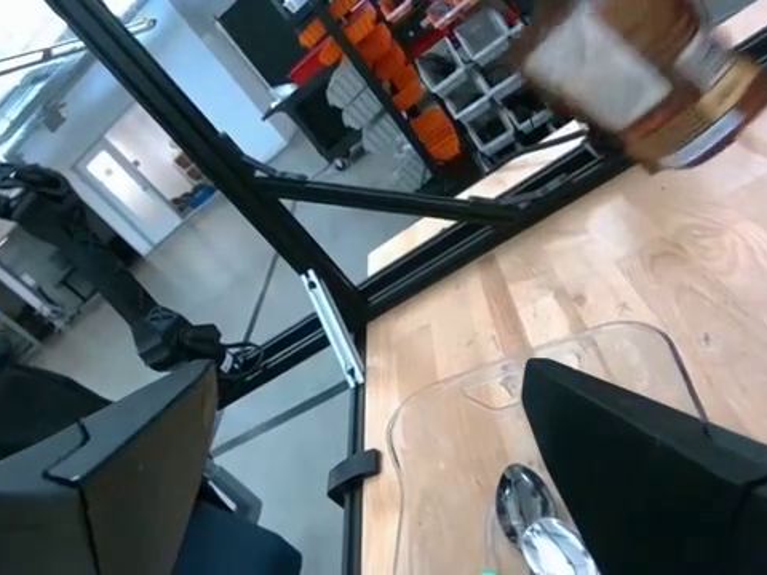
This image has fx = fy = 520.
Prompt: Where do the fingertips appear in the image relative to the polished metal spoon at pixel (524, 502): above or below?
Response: above

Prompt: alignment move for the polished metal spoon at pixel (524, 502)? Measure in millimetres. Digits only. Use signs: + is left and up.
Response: [-123, -190]

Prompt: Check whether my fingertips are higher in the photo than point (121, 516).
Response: yes

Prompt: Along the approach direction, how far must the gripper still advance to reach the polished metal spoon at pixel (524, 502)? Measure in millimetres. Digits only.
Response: 168

